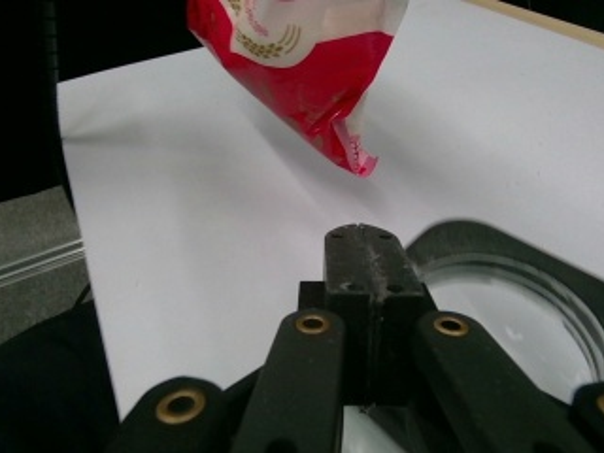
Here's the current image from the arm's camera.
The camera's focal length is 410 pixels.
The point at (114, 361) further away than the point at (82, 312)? no
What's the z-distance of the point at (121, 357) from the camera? 0.206 meters
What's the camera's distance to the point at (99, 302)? 0.232 meters
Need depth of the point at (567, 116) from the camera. 0.325 meters
